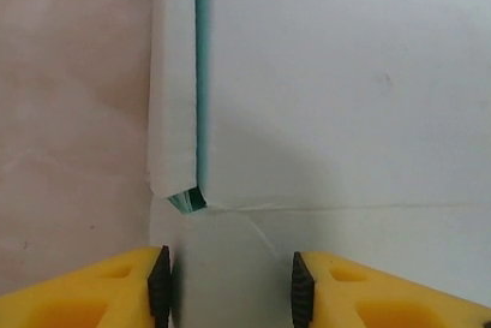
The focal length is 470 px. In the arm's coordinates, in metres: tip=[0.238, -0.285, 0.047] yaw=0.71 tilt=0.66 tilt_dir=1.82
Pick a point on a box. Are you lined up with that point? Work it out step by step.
Box: at (393, 25)
Going straight down, the gripper lands at: (232, 273)
Gap right in the image ≈ 0.034 m
Gap up in the image ≈ 0.052 m
Image right, in the arm's axes = (cos(yaw), sin(yaw)) = (cos(0.71), sin(0.71)) = (0.758, 0.652)
Image up, in the arm's axes = (-sin(yaw), cos(yaw)) = (-0.652, 0.758)
Move = gap right × image right + gap up × image up = 0.034 × (0.758, 0.652) + 0.052 × (-0.652, 0.758) = (-0.008, 0.062) m
Goal = tip + move = (0.238, -0.285) + (-0.008, 0.062) = (0.230, -0.223) m
Distance to move = √((-0.008)² + 0.062²) = 0.063 m
Lined up (within 0.02 m)? 0.063 ≥ 0.02, so no
